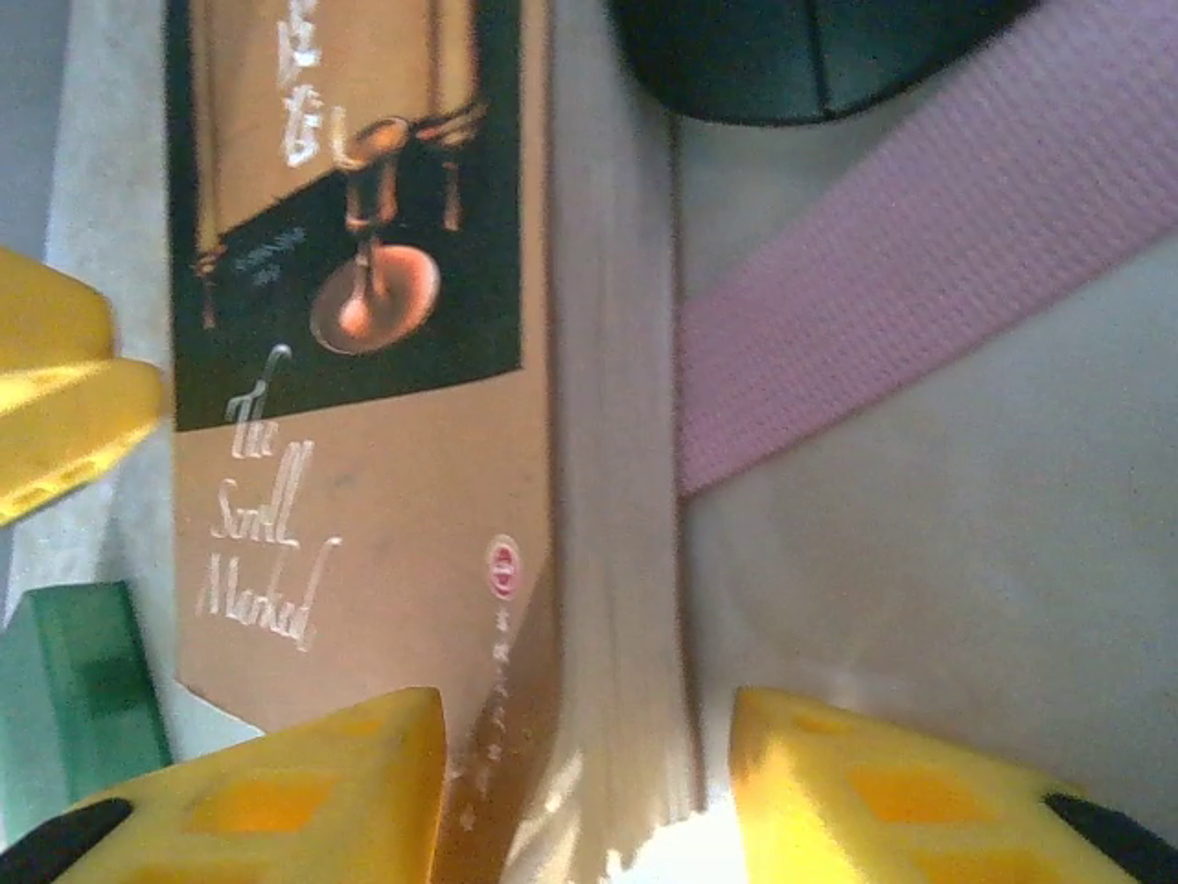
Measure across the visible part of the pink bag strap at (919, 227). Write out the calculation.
Physical size ~ 2.5 cm
Opposite edges: (874, 152), (985, 337)
Apparent size = sqrt((985 - 874)**2 + (337 - 152)**2) = 216 px
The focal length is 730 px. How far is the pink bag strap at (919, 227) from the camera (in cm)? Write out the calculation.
Distance from the camera = focal length * physical size / apparent size = 730 * 2.5 / 216 = 8.4 cm
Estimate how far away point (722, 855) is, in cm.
10.0
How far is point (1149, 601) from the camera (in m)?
0.070
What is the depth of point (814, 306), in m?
0.090
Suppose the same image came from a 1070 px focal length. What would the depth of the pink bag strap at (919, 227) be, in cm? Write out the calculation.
Distance from the camera = focal length * physical size / apparent size = 1070 * 2.5 / 216 = 12.4 cm
